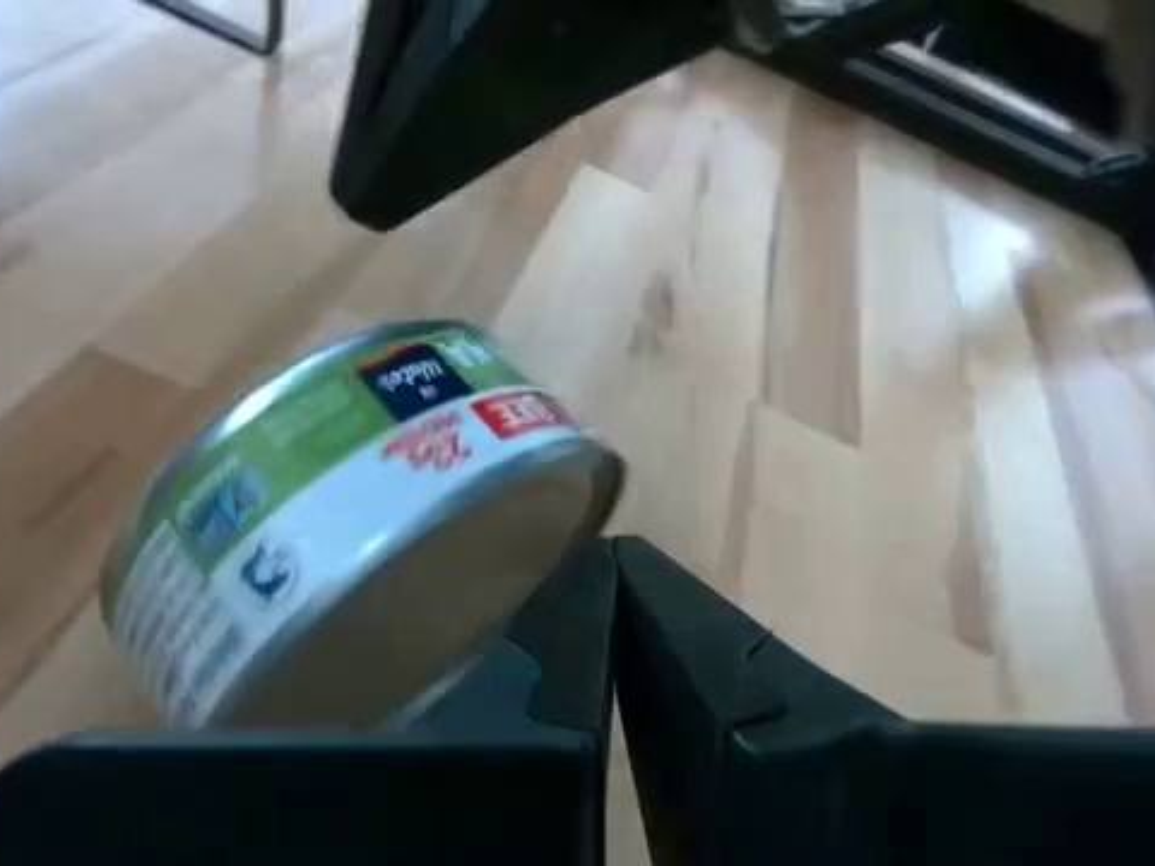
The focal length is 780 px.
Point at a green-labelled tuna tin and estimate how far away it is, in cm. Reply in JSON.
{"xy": [352, 528], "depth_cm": 9.5}
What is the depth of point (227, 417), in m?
0.104
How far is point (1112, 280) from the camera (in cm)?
43.5
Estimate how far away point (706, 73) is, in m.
0.441
